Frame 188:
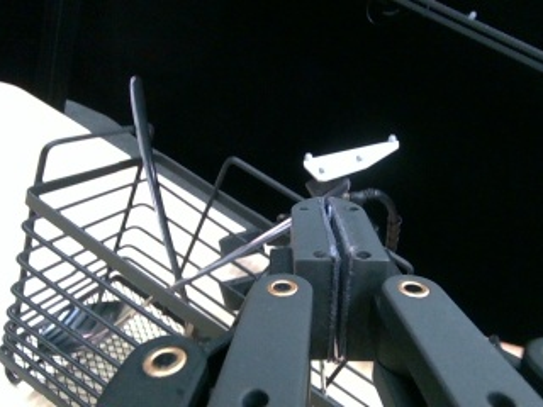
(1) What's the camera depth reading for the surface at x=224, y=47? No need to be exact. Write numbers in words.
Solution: One thousand two hundred thirty-four millimetres.
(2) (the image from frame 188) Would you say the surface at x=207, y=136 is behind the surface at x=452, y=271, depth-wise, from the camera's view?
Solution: Yes.
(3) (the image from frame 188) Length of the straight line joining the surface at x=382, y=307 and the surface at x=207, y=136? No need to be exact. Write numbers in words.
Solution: One thousand three hundred fifty-five millimetres.
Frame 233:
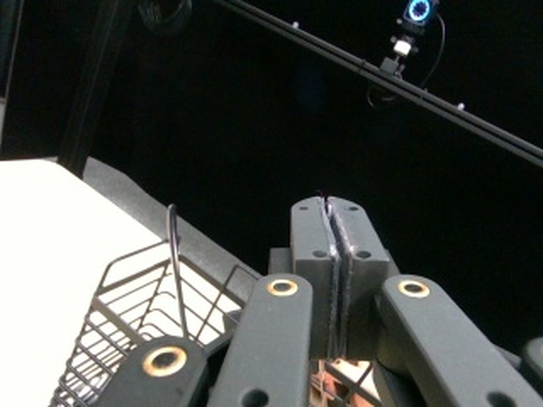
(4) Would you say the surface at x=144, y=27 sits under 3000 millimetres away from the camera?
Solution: Yes.
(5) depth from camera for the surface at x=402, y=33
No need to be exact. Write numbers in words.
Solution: One thousand nineteen millimetres.
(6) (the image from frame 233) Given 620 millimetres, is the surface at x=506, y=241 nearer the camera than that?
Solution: No.
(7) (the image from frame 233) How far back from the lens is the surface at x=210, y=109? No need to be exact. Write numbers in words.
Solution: One thousand three hundred ninety-seven millimetres.
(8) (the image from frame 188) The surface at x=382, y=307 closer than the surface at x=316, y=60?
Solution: Yes.
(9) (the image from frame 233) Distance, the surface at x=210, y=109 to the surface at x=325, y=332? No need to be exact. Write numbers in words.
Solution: One thousand three hundred eighty-seven millimetres.
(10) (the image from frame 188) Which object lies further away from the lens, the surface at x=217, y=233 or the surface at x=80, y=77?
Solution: The surface at x=80, y=77.
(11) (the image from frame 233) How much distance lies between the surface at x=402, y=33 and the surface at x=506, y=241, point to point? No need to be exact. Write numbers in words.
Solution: Six hundred seventy-five millimetres.
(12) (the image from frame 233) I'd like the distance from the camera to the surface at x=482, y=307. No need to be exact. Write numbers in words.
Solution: One thousand one hundred five millimetres.
